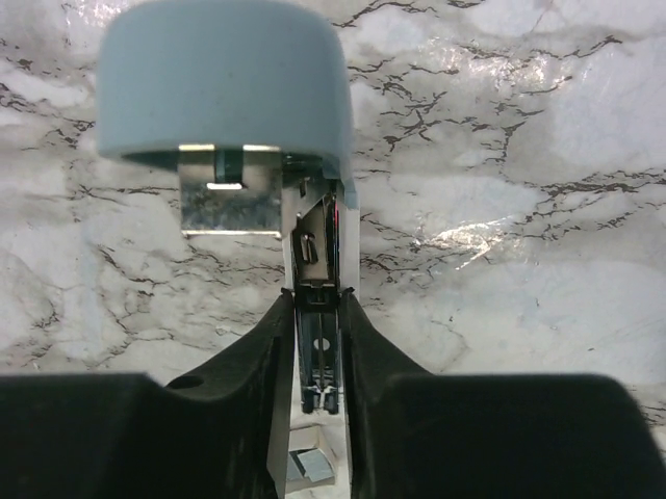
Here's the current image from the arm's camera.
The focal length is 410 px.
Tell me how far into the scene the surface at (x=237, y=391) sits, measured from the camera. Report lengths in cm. Somewhere near 6.7 cm.
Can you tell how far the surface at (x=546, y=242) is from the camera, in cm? Depth: 16.0 cm.
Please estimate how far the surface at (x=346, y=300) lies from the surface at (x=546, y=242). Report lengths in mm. Close to 85 mm.
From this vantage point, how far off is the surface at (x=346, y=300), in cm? It's roughly 13.9 cm from the lens.
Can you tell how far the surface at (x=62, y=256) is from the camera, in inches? Its depth is about 6.9 in.
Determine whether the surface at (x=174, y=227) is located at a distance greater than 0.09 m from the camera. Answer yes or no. yes
